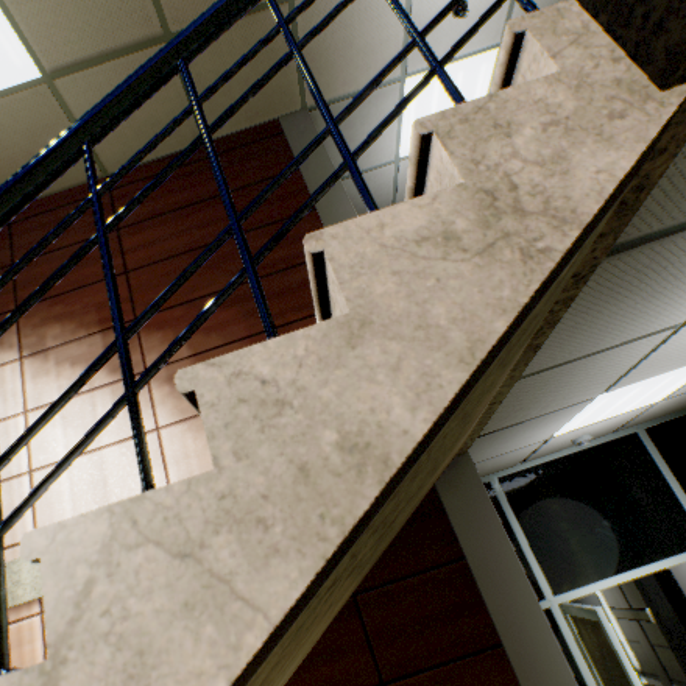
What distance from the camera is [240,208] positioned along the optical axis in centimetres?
450

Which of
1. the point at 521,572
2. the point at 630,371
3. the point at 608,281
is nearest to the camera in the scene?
the point at 608,281

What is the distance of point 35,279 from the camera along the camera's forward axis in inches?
167

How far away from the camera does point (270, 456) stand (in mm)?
704

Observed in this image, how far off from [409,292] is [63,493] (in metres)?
3.51

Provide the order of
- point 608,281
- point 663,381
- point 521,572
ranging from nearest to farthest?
point 608,281
point 521,572
point 663,381

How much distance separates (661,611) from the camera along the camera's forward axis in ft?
24.1

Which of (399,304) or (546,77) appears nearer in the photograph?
(399,304)

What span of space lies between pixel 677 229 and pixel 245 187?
11.9 feet

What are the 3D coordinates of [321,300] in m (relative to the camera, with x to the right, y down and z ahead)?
(-0.05, -0.08, 1.00)

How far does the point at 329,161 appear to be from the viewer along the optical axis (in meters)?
4.65

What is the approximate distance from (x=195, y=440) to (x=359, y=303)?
9.88 feet

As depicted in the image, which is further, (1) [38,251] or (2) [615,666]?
(2) [615,666]

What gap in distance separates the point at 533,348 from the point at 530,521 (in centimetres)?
374

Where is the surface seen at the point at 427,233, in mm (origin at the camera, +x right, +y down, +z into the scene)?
(137, -179, 875)

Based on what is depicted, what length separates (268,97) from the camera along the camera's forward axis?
15.6ft

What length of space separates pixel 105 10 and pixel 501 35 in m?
3.55

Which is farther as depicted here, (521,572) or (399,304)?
(521,572)

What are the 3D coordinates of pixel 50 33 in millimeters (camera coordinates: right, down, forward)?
(-2145, -2239, 3649)

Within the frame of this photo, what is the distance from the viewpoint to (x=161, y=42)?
13.2 ft

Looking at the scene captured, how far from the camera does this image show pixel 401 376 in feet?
2.48

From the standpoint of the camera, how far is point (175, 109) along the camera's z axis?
4487mm

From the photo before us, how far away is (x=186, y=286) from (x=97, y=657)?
3.79 metres
